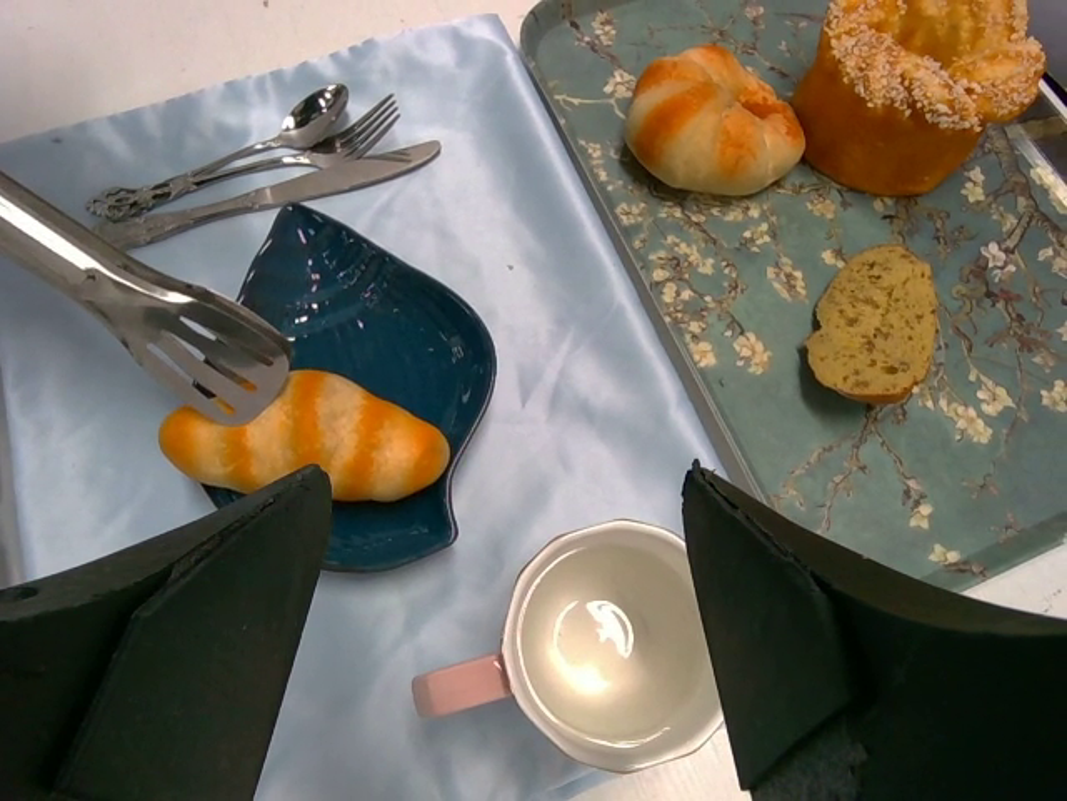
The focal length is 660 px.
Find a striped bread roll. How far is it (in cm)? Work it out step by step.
Pixel: (309, 438)
Edges: (161, 421), (449, 446)
Size in the image = √((449 − 161)² + (446 − 421)²) = 289 px
Actual size ≈ 13.6 cm
Distance = focal length × actual size ÷ size in the image = 660 × 13.6 ÷ 289 = 31.1 cm
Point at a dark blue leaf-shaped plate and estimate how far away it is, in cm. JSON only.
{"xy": [369, 334], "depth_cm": 36.5}
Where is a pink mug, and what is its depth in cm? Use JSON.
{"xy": [609, 641], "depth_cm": 31.7}
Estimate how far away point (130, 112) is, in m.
0.428
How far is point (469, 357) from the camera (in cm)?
35.0
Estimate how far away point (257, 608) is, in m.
0.108
